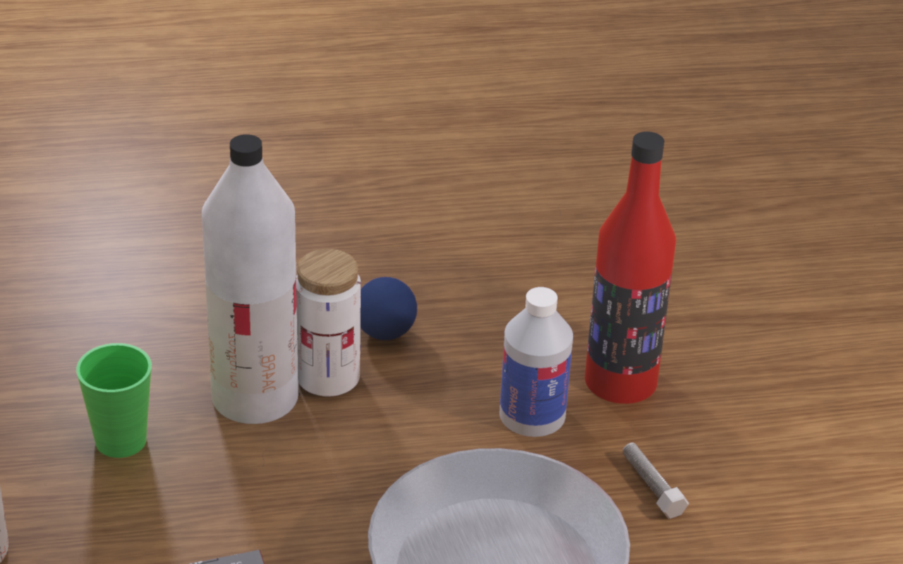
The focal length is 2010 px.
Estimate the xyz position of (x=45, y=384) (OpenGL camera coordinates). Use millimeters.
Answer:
(-414, -105, -2054)

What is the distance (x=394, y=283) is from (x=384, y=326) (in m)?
0.047

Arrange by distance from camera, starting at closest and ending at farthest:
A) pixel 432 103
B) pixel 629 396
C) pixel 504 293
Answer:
1. pixel 629 396
2. pixel 504 293
3. pixel 432 103

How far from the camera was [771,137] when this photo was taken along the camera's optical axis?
2451mm

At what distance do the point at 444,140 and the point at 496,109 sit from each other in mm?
95

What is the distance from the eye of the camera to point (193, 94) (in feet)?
8.138

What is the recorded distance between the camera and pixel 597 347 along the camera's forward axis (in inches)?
80.08

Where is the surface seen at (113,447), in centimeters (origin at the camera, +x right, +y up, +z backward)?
(-32.9, -16.1, -196.2)

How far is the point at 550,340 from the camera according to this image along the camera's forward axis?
1952mm

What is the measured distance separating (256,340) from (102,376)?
0.520ft

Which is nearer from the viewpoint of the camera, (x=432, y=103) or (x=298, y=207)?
(x=298, y=207)

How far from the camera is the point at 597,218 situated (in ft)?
7.575

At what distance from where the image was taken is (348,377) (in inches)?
80.37

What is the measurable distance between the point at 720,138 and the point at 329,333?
67.4 cm

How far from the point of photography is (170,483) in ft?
6.389

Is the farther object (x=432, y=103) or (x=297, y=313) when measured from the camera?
(x=432, y=103)

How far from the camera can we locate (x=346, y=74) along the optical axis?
8.295 ft
